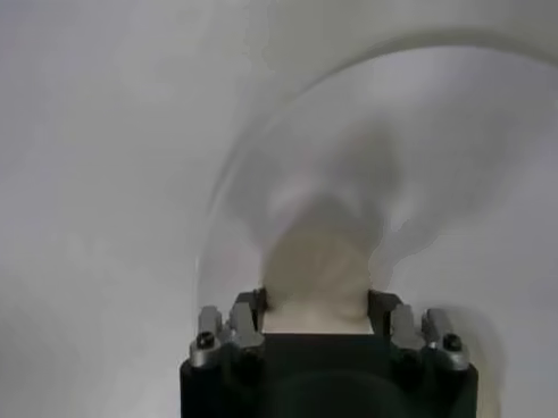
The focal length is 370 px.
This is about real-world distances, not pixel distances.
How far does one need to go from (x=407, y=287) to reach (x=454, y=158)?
9.0cm

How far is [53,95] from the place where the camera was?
278mm

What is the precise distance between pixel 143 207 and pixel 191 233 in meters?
0.040

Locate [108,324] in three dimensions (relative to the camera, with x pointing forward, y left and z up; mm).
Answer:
(278, 125, -85)

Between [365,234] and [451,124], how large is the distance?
89mm

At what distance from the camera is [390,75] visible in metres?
0.225

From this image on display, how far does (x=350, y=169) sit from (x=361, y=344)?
0.120 meters

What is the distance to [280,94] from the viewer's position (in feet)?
0.837

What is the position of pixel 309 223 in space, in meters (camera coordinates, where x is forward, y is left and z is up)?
(0.247, -0.021, -0.009)

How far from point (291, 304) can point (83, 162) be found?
182 millimetres

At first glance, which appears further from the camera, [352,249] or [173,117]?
[173,117]

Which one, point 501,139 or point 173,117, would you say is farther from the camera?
point 173,117

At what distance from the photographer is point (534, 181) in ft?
0.743

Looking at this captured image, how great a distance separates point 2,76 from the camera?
283 millimetres

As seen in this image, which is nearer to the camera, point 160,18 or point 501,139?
point 501,139

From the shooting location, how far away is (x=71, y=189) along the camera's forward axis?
10.96 inches

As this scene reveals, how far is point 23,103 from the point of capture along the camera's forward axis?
281mm

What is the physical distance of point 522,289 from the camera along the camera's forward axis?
0.234m

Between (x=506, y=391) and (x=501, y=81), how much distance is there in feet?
0.663

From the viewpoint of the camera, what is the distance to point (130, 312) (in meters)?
0.276

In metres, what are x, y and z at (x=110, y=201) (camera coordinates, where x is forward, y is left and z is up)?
(0.275, 0.121, 0.005)
